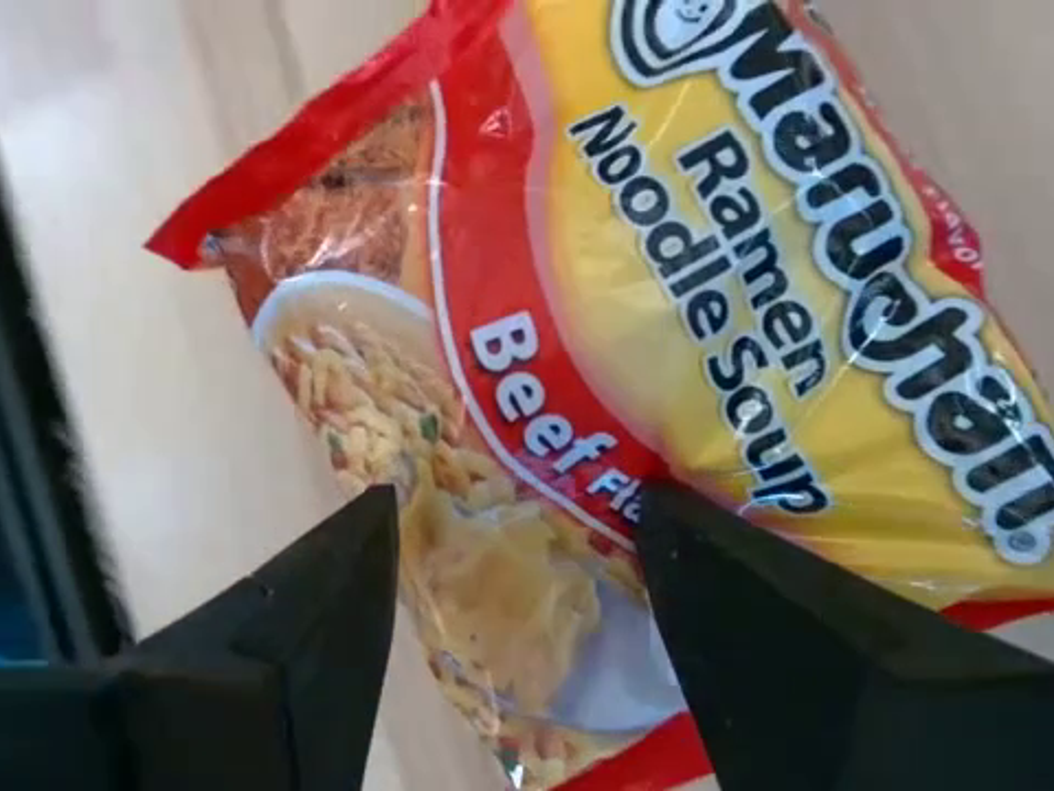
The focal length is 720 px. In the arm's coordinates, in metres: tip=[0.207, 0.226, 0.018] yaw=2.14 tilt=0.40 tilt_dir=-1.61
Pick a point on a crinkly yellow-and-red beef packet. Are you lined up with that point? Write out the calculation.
Crinkly yellow-and-red beef packet: at (690, 330)
Going straight down, the gripper lands at: (535, 518)
Gap right in the image: about 0.021 m
Gap up in the image: about 0.029 m
Image right, in the arm's axes = (cos(yaw), sin(yaw)) = (cos(2.14), sin(2.14)) = (-0.539, 0.842)
Image up, in the arm's axes = (-sin(yaw), cos(yaw)) = (-0.842, -0.539)
Move = gap right * image right + gap up * image up = 0.021 * (-0.539, 0.842) + 0.029 * (-0.842, -0.539) = (-0.036, 0.002) m
Goal = tip + move = (0.207, 0.226) + (-0.036, 0.002) = (0.171, 0.228) m
Length of the move = sqrt((-0.036)^2 + 0.002^2) = 0.036 m
Lined up (within 0.02 m)? 0.036 >= 0.02, so no
